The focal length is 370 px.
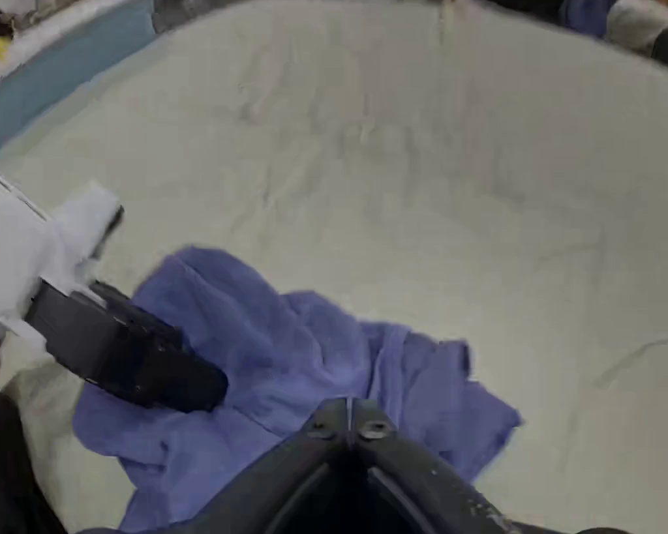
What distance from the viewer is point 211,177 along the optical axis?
389 mm

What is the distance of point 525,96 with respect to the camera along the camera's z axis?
0.451 m

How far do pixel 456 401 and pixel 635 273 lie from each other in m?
0.225

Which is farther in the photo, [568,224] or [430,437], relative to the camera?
[568,224]

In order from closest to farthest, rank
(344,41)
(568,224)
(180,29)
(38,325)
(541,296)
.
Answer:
1. (38,325)
2. (541,296)
3. (568,224)
4. (344,41)
5. (180,29)

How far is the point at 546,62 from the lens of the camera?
534 mm

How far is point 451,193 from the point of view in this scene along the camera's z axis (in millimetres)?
338

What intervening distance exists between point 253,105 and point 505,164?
0.345 meters

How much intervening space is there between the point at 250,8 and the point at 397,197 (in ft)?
3.098

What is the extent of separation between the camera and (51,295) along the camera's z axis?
0.151 meters

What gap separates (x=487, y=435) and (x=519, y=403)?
56mm

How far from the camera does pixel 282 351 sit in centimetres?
22.1

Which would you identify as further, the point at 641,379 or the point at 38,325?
the point at 641,379

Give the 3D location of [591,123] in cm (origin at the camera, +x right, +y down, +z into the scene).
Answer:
(35.8, -19.7, 40.6)

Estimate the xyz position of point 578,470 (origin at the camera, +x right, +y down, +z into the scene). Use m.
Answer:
(0.154, 0.135, 0.181)

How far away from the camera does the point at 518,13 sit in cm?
93.2

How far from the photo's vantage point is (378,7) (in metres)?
0.786

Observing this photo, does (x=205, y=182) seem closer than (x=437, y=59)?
Yes

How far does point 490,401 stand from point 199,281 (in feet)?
0.624

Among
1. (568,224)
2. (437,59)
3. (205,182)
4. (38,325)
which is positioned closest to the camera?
(38,325)

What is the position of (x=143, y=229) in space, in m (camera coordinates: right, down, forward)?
(-0.197, -0.036, 0.351)

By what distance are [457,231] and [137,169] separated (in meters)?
0.386

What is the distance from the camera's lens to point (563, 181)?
0.338 m
